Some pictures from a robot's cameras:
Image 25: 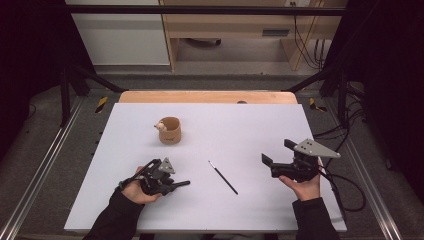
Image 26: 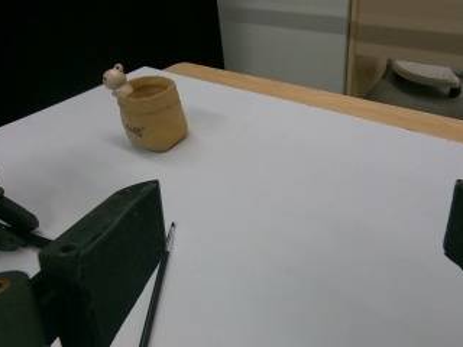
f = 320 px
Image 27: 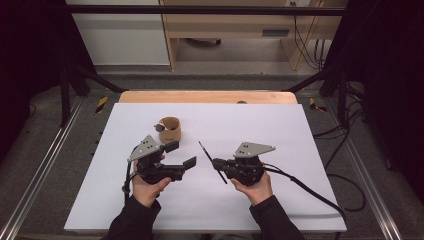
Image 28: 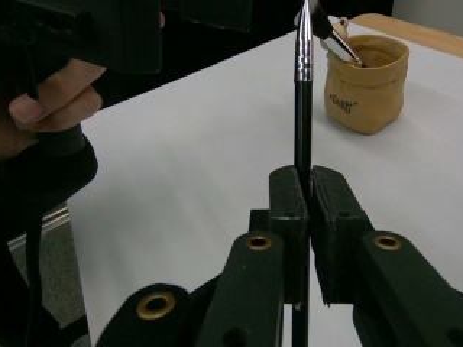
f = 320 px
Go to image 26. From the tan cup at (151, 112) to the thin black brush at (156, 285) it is 0.213 meters.
